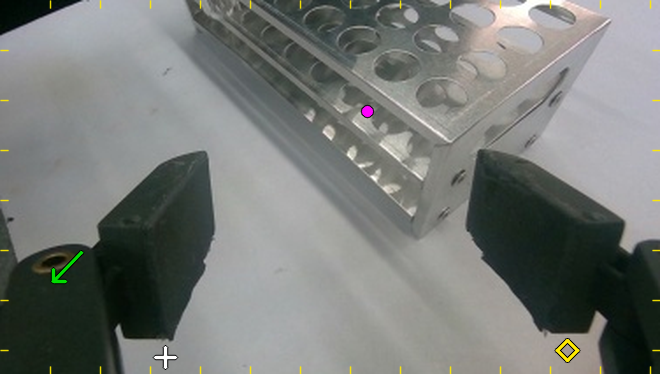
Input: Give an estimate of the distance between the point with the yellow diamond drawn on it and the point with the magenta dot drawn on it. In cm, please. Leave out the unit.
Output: 13.0
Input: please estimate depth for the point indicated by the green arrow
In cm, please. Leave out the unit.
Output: 6.1
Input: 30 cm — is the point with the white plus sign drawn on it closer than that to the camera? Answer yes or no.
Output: Yes
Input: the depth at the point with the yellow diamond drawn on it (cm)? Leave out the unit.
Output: 16.1
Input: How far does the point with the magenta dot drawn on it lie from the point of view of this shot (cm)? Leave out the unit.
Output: 17.5
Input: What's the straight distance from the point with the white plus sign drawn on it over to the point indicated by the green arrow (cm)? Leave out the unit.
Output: 12.4
